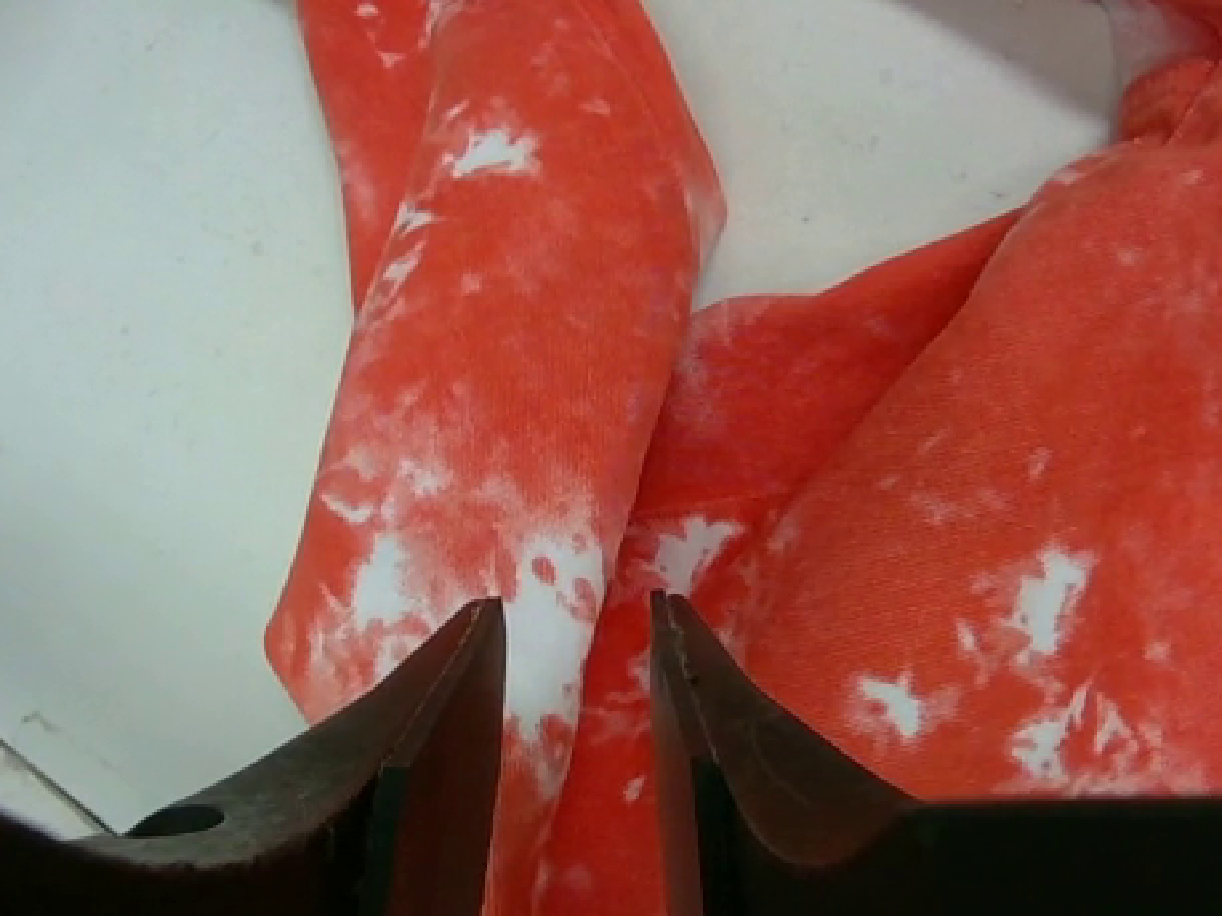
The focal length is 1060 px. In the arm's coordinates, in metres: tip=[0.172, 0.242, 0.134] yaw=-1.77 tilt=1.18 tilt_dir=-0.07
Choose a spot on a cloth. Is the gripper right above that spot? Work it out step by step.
Cloth: at (1071, 504)
Where the gripper would land: (736, 692)
Error right in the image ≈ 0.075 m
Error up in the image ≈ 0.028 m
Image right, in the arm's axes = (cos(yaw), sin(yaw)) = (cos(-1.77), sin(-1.77)) = (-0.198, -0.980)
Image up, in the arm's axes = (-sin(yaw), cos(yaw)) = (0.980, -0.198)
Move = error right * image right + error up * image up = 0.075 * (-0.198, -0.980) + 0.028 * (0.980, -0.198) = (0.013, -0.079) m
New position = tip + move = (0.172, 0.242) + (0.013, -0.079) = (0.185, 0.163) m
Length of the move = sqrt(0.013^2 + (-0.079)^2) = 0.080 m
Lined up (within 0.02 m)? 0.080 >= 0.02, so no
